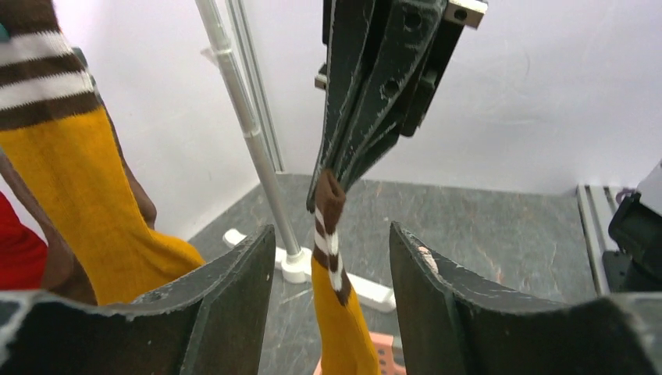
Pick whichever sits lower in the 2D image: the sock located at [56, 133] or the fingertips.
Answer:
The fingertips are lower in the 2D image.
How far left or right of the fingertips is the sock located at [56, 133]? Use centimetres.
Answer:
For the sock located at [56, 133]: 16.1 cm to the left.
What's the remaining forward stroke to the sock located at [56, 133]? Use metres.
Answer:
About 0.070 m, forward only.
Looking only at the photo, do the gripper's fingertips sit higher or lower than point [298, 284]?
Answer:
In the photo, the gripper's fingertips appear higher than point [298, 284].
